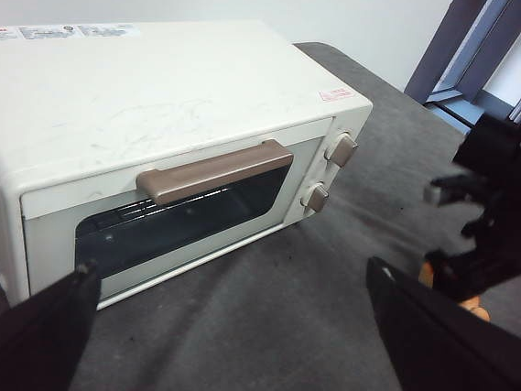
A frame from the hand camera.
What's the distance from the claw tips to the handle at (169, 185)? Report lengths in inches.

6.7

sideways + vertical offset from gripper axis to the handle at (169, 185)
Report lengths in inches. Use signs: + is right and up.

-1.8, -1.5

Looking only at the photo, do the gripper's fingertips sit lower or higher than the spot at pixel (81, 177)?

lower

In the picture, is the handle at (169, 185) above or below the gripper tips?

above

